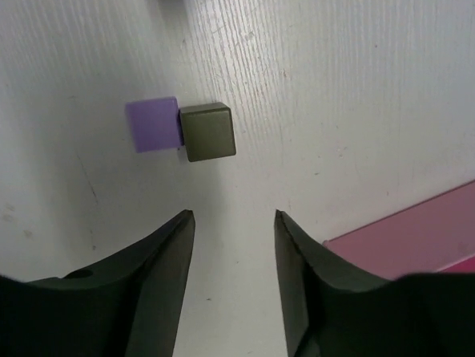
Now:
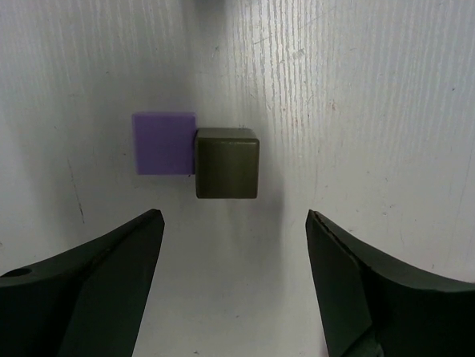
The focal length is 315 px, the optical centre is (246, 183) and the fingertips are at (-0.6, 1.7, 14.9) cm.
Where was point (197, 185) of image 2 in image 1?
[188, 152]
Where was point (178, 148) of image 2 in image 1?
[167, 127]
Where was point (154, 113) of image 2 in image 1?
[142, 101]
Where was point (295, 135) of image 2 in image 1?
[258, 102]
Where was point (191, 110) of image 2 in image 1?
[171, 94]
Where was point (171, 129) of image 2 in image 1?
[158, 112]
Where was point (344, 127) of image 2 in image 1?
[296, 89]
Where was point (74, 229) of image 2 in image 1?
[89, 210]
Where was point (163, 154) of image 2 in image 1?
[155, 133]
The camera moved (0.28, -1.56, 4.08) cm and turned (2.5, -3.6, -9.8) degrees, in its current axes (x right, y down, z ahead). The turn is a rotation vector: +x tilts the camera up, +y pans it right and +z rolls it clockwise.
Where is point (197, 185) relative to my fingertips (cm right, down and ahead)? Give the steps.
Match in image 1: (188, 152)
Lens distortion: small
Without the rotation = (188, 152) rotated by (-2.5, 3.6, 9.8) degrees = (213, 158)
Parallax in y = 158 - 185 = -27 px
Pixels from centre = 158 - 183 = -25 px
Depth = (focal length * move down - pixels from centre * move ahead) / parallax = (315 * (-1.56) - (-25) * 4.08) / (-27) = (-491.4 - (-102)) / (-27) = -389.4 / (-27) = 14.4 cm
Right of the camera = (x - centre x) * depth / focal length = (197 - 246) * 14.4 / 315 = -2.2 cm
Down from the camera = (y - centre y) * depth / focal length = (185 - 183) * 14.4 / 315 = 0.1 cm
From the fingertips = (right, down, depth) - fingertips = (-2.2, 0.1, 14.4) - (-0.6, 1.7, 14.9) = (-1.6, -1.6, -0.5) cm
Between the fingers? maybe
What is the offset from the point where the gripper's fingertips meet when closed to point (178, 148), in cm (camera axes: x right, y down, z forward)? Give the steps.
Match in image 1: (167, 127)
Lens distortion: small
Without the rotation = (167, 127) rotated by (-2.5, 3.6, 9.8) degrees = (197, 131)
Parallax in x = 197 - 178 = 19 px
Pixels from centre = 197 - 246 = -49 px
Depth = (focal length * move right - pixels from centre * move ahead) / parallax = (315 * 0.28 - (-49) * 4.08) / 19 = (88.2 - (-199.92)) / 19 = 288.12 / 19 = 15.2 cm
Right of the camera = (x - centre x) * depth / focal length = (178 - 246) * 15.2 / 315 = -3.3 cm
Down from the camera = (y - centre y) * depth / focal length = (148 - 183) * 15.2 / 315 = -1.7 cm
From the fingertips = (right, down, depth) - fingertips = (-3.3, -1.7, 15.2) - (-0.6, 1.7, 14.9) = (-2.7, -3.4, 0.3) cm
Between the fingers? no
